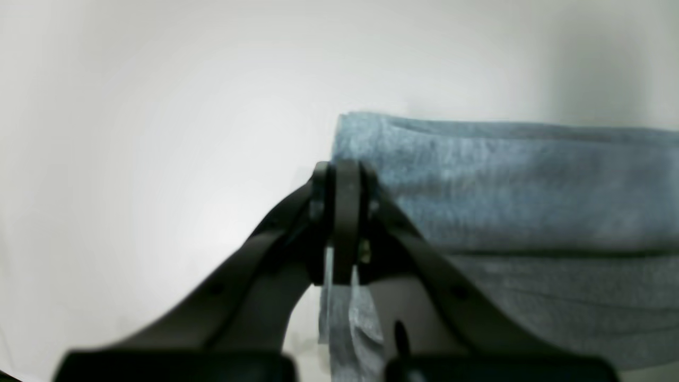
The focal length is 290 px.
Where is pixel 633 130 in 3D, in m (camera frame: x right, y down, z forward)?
(0.178, -0.039, 0.175)

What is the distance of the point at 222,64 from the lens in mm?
202

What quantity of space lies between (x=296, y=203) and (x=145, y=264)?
18.0cm

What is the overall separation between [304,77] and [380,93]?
53 millimetres

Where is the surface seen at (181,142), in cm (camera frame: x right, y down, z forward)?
(-11.7, -3.6, 20.5)

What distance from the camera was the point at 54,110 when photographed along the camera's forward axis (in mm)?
213

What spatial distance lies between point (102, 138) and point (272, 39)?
0.146 meters

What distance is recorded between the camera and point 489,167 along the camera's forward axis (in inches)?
6.82

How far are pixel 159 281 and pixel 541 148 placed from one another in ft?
0.893

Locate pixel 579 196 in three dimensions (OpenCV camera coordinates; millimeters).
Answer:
(142, 2, 173)

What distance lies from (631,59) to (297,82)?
22.2 centimetres

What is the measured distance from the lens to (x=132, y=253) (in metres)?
0.210

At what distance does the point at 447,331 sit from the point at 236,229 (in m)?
0.178

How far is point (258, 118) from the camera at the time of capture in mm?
201

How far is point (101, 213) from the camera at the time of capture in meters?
0.212

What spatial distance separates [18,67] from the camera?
214 millimetres

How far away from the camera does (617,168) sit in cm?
17.1

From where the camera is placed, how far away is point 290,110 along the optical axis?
0.200 m
